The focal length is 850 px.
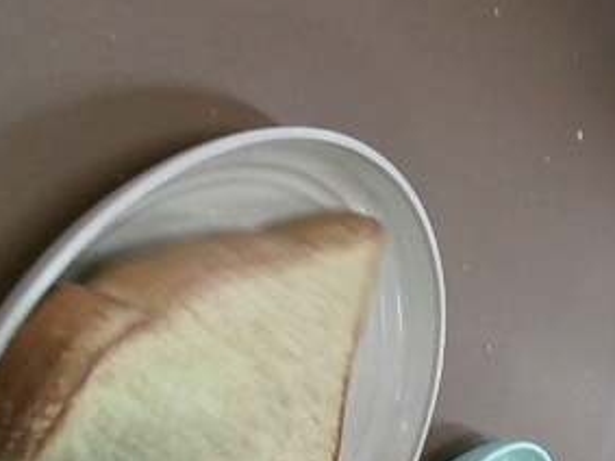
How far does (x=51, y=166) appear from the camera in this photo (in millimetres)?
219

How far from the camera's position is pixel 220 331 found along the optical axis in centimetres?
23.8

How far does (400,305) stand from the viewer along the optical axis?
31.9cm

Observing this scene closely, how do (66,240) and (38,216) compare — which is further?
(38,216)

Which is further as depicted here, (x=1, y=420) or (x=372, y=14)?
(x=372, y=14)

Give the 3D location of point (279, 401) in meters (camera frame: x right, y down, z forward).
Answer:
(-0.008, 0.052, 0.261)

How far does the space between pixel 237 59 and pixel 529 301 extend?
25.6cm

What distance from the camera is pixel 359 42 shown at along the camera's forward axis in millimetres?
293

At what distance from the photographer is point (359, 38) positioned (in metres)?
0.292

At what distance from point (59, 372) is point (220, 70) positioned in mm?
99

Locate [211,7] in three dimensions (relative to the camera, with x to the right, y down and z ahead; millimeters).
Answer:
(-27, -63, 243)

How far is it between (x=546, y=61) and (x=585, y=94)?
0.056 metres

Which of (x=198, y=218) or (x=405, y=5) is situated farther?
(x=405, y=5)

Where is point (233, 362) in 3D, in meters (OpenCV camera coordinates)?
(-0.020, 0.037, 0.244)

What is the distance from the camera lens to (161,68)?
236mm

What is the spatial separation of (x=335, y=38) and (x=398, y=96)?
44mm

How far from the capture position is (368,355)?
1.051 ft

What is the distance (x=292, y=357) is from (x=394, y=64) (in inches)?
4.63

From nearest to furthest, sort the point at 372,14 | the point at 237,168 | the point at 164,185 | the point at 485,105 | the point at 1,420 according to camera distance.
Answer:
the point at 1,420
the point at 164,185
the point at 237,168
the point at 372,14
the point at 485,105

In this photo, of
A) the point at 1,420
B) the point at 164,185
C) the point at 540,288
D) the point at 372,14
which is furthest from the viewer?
the point at 540,288

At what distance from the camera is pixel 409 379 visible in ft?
1.096

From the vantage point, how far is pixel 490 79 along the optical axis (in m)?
0.363

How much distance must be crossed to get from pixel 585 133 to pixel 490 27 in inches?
5.12
